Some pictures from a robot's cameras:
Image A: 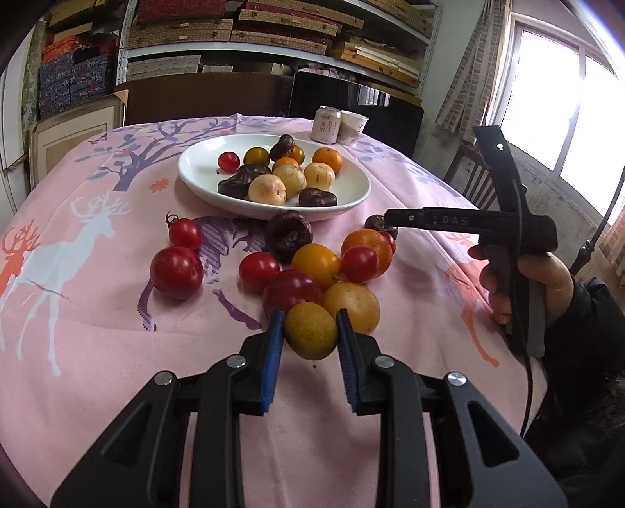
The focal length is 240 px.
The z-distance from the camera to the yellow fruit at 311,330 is 10.8 centimeters.
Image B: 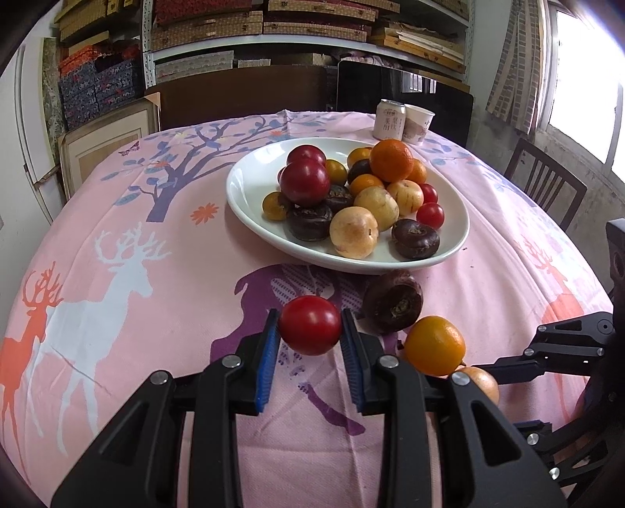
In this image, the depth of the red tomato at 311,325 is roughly 10.4 centimeters.
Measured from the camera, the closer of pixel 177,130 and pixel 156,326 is pixel 156,326.
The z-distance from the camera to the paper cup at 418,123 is 42.2 centimeters.
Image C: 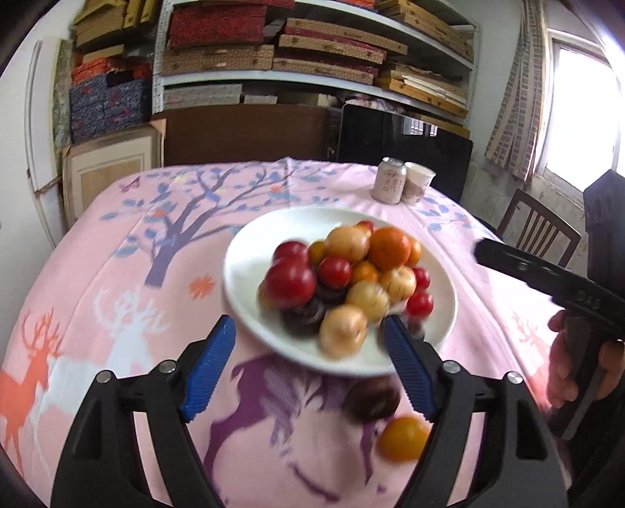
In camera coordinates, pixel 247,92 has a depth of 101.2 centimeters.
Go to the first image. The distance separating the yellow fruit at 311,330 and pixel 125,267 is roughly 17.0 centimeters.
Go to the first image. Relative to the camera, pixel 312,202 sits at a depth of 24.3 centimeters.
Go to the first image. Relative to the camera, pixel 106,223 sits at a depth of 19.1 centimeters.
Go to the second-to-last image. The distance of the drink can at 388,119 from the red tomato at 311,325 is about 47.3 centimeters.
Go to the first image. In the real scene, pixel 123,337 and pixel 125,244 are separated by 10.2 centimeters, point to point.
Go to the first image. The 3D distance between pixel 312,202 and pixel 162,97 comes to 117.3 centimeters.
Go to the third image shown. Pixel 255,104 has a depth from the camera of 95.5 centimeters.
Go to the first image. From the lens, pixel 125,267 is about 16.3 centimeters away.
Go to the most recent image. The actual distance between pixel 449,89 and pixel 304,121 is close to 102.5 centimeters.
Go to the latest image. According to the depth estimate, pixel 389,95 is 108.2 centimeters from the camera.
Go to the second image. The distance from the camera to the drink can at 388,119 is 41.8 centimeters.
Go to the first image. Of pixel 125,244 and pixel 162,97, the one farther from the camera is pixel 162,97.
